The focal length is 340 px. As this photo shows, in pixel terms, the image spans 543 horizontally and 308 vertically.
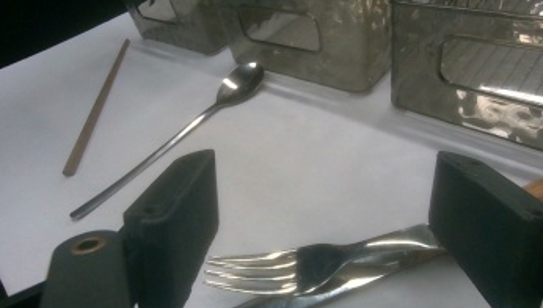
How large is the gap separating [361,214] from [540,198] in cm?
8.5

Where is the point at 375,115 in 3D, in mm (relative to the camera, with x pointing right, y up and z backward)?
(75, 27, -239)

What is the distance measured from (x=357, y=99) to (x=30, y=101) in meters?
0.345

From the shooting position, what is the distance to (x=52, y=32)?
1.951 ft

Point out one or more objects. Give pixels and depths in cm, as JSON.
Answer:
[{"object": "fork", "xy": [291, 267], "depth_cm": 16.8}]

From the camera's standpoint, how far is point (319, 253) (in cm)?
16.4

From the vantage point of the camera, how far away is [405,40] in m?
0.198

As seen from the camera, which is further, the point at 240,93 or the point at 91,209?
the point at 240,93

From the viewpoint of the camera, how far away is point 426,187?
186 mm

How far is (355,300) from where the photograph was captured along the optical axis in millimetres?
152

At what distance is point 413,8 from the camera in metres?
0.183

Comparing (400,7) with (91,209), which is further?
(91,209)

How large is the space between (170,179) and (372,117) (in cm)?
18.6

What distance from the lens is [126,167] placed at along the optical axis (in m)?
0.260

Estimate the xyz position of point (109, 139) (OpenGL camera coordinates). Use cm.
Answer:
(-13.5, 1.3, -29.3)

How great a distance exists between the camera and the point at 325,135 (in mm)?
236

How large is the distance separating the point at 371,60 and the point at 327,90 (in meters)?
0.044

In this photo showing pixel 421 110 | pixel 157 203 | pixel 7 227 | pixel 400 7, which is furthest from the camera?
pixel 7 227
